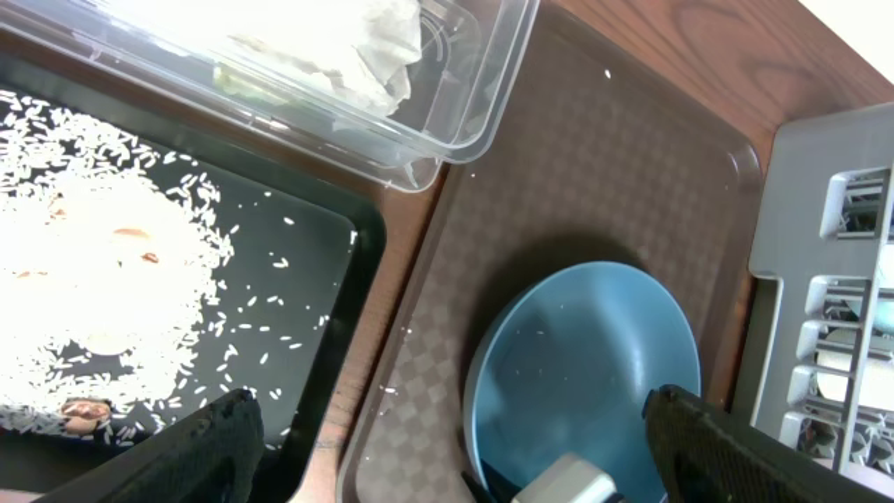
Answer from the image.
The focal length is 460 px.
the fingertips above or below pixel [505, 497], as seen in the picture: above
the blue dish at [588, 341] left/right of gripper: right
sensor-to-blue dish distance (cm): 35.7
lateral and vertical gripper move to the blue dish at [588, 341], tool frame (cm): right 10.9, down 14.8
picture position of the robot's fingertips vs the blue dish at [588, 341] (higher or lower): lower
